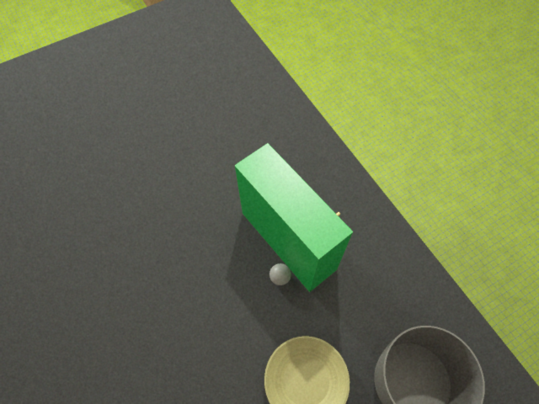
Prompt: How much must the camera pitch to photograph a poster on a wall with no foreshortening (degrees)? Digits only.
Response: 63

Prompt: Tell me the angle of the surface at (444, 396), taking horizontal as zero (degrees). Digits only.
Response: 1

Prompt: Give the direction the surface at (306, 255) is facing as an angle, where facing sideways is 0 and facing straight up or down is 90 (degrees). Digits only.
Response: 0

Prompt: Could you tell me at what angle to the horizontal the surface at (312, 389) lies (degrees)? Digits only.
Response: 0

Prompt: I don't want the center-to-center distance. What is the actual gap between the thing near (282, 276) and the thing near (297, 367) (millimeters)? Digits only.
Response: 97

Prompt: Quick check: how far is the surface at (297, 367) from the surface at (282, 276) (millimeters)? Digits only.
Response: 157

